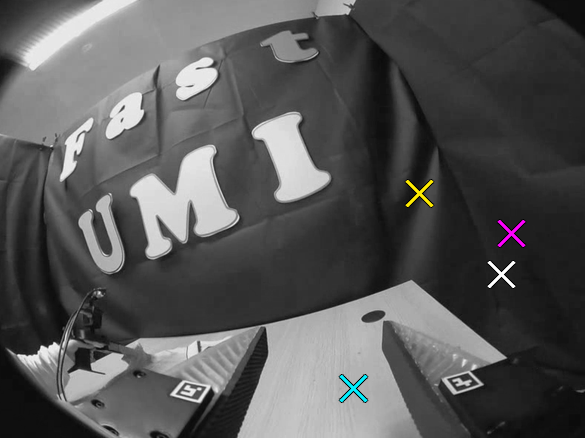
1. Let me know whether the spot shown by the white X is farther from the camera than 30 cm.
Yes.
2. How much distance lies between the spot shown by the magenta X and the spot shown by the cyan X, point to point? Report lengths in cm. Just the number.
61.5
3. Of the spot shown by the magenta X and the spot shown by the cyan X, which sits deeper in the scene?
spot shown by the magenta X
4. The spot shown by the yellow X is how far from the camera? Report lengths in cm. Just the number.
62.5
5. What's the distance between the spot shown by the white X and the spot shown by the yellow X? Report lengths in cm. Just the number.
42.4
